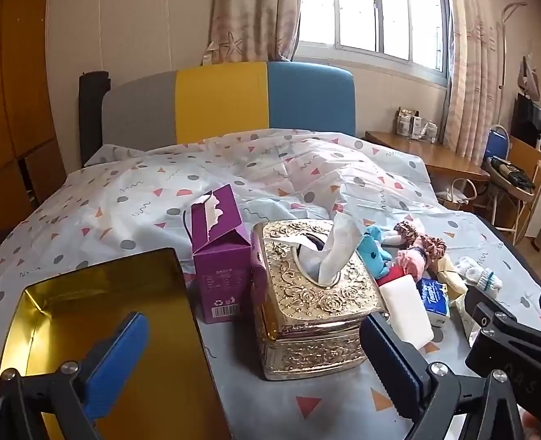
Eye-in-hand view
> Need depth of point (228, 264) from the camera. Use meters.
0.251
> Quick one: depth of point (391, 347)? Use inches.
3.1
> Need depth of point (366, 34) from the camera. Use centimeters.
110.3
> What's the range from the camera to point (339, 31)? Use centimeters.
106.2
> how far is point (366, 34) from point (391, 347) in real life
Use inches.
63.6
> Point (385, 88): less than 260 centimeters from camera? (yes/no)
yes
